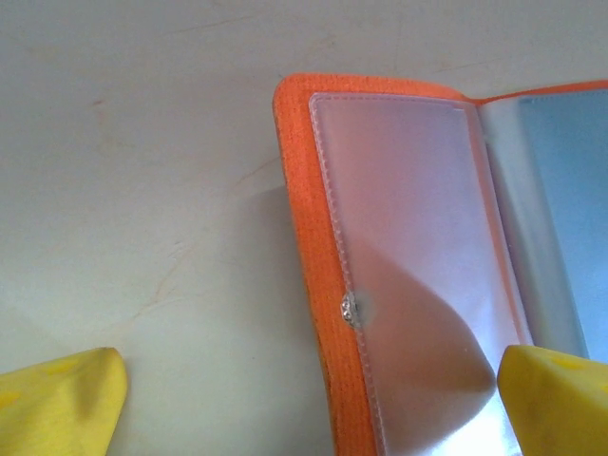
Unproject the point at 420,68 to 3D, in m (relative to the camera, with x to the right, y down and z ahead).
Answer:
(0.038, -0.052, 0.122)

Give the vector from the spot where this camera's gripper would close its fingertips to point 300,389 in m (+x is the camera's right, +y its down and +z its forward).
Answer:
(-0.003, 0.011, 0.011)

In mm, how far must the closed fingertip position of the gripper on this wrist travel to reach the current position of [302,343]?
13

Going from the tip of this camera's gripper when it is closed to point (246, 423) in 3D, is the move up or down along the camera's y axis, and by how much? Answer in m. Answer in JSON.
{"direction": "down", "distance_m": 0.019}

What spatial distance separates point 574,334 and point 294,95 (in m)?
0.105

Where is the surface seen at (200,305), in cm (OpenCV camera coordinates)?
(-2.9, 2.2, 10.3)

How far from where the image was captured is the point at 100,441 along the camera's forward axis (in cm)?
8.5

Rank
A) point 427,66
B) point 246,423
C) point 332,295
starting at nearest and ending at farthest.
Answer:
point 332,295 < point 246,423 < point 427,66

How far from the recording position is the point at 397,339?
8.5 centimetres

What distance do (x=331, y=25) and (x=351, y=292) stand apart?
87mm

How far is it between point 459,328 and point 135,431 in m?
0.088

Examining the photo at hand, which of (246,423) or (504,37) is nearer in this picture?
(246,423)

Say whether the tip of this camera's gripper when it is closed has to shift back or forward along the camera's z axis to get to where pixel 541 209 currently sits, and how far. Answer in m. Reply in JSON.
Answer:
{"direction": "forward", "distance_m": 0.018}

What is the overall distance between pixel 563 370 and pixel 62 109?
0.450ft

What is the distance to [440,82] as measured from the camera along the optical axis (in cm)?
12.2

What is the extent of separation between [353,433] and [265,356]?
0.117 feet

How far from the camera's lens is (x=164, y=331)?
101 millimetres

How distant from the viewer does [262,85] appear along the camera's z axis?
11.3cm

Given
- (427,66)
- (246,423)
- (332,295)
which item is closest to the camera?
(332,295)

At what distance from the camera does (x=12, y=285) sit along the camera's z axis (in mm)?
96

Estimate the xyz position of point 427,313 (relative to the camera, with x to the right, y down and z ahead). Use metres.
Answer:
(0.030, 0.021, 0.090)

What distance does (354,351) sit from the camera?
78mm

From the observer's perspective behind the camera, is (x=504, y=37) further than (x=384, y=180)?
Yes

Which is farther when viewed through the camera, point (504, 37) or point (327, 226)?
point (504, 37)

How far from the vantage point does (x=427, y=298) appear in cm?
9.1

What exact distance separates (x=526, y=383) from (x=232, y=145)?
0.095 meters

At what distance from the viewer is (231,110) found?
110mm
